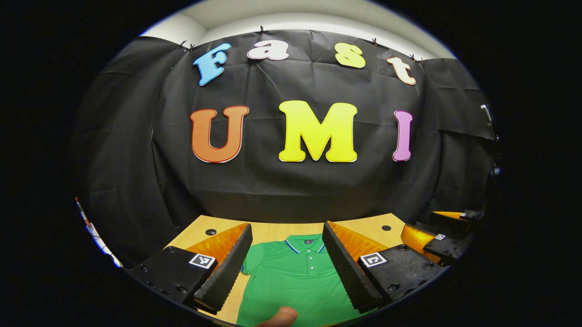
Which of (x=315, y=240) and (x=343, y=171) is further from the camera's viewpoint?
(x=343, y=171)

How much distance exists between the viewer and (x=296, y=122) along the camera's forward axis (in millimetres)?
594

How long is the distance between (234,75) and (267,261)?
3.092 feet

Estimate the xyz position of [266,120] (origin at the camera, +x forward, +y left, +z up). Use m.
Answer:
(0.599, 0.100, 0.233)

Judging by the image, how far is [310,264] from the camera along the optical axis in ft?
1.217

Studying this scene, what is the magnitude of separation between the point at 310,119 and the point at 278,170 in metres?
0.282

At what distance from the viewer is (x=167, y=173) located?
0.577 m

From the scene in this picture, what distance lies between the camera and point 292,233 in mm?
572

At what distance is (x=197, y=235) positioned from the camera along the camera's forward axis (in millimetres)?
465

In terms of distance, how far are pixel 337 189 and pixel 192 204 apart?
75.9 centimetres

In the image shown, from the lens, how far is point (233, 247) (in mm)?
91

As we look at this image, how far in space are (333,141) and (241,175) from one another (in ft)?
1.421

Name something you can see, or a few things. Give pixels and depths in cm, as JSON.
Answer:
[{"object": "light wooden tabletop", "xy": [363, 226], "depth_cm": 56.0}]

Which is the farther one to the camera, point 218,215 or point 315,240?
point 218,215

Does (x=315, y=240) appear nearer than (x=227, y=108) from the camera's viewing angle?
Yes

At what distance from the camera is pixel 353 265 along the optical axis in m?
0.065

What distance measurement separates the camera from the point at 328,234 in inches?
4.92

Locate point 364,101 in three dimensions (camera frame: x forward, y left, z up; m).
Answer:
(0.590, -0.374, 0.373)
